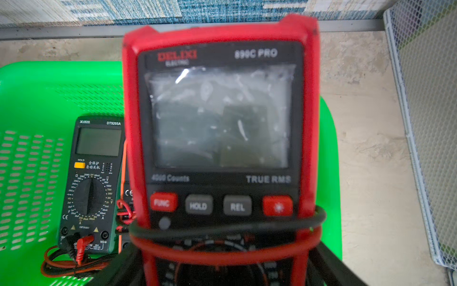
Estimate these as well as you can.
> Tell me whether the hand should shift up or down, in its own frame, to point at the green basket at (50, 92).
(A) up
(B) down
(A) up
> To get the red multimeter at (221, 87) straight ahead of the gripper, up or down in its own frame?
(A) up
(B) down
(A) up
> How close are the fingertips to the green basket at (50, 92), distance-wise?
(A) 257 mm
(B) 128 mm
(A) 257 mm
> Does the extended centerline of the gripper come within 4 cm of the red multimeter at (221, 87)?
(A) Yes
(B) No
(B) No
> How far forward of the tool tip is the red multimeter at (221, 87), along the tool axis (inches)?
0.2 in
